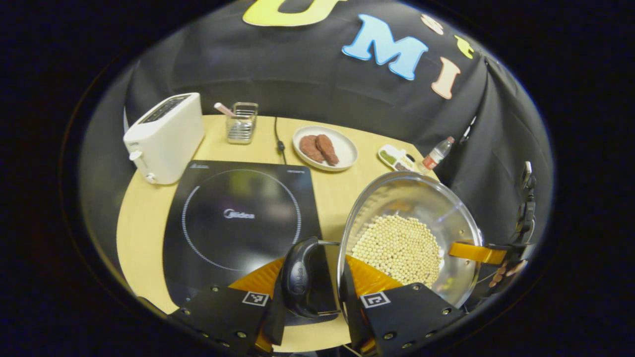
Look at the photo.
(1) How much farther from the camera is the spot at pixel (264, 98) than the spot at pixel (439, 207)? Use a full sentence.
Solution: The front-to-back separation from the spot at pixel (439, 207) back to the spot at pixel (264, 98) is 16.4 centimeters.
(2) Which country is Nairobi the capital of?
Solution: Kenya
(3) what is distance of the spot at pixel (294, 196) to the camera
Use a full sentence.
Solution: The picture puts the spot at pixel (294, 196) at a depth of 25.8 centimeters.
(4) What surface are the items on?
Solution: A light wood-coloured table
(5) Distance of the pot at (407, 232) from the lens? Use a full sentence.
Solution: The pot at (407, 232) sits 21.4 centimeters from the camera.
(6) Checking: how far is the spot at pixel (337, 196) from my camera right now? Use a full sentence.
Solution: Measured from the camera, the spot at pixel (337, 196) is 29.7 centimeters away.
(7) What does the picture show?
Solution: A fisheye view of a table with a white toaster, a black induction cooktop, a plate of brown food and a metal pot holding pale round beans or beads.
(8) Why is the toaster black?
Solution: The toaster is actually white.
